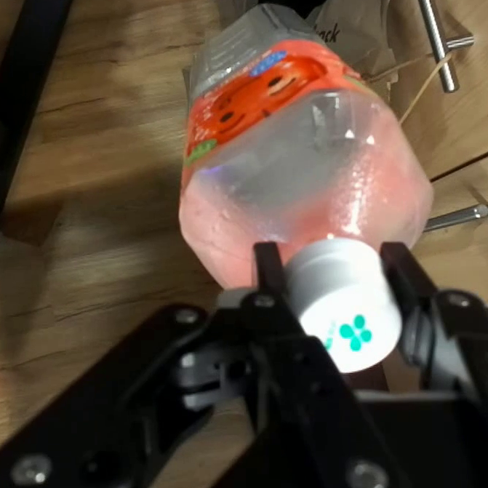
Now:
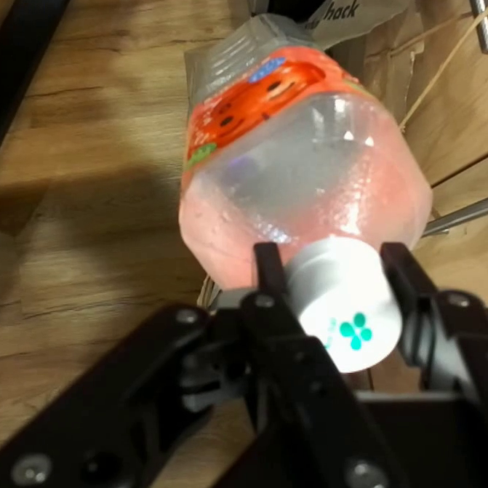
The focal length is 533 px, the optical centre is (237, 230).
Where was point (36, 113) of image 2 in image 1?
[46, 128]
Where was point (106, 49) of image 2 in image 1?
[105, 60]
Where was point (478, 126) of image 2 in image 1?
[450, 143]
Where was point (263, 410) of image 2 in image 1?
on the gripper
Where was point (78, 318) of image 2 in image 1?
[106, 316]
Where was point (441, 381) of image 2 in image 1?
on the gripper
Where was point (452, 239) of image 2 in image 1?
[436, 235]
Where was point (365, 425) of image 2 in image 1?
on the gripper
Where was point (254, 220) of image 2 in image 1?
moved
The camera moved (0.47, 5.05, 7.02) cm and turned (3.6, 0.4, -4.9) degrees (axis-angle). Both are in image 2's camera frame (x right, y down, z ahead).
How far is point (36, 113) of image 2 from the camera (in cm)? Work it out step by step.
In image 1: (46, 128)
Lens distortion: small
Without the rotation = (46, 128) rotated by (-3.6, -0.4, 4.9) degrees = (52, 146)
Shift in y = 146 − 113 = 33 px
Pixels from centre = 146 − 230 = -84 px
Depth = (focal length × move down − pixels from centre × move ahead) ÷ shift = (533 × 5.05 − (-84) × 7.02) ÷ 33 = (2691.65 − (-589.68)) ÷ 33 = 3281.33 ÷ 33 = 99.4 cm
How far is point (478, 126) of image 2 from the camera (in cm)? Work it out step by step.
In image 1: (450, 143)
Lens distortion: small
Without the rotation = (450, 143) rotated by (-3.6, -0.4, 4.9) degrees = (449, 195)
Shift in y = 195 − 126 = 69 px
Pixels from centre = 195 − 230 = -35 px
Depth = (focal length × move down − pixels from centre × move ahead) ÷ shift = (533 × 5.05 − (-35) × 7.02) ÷ 69 = (2691.65 − (-245.7)) ÷ 69 = 2937.35 ÷ 69 = 42.6 cm
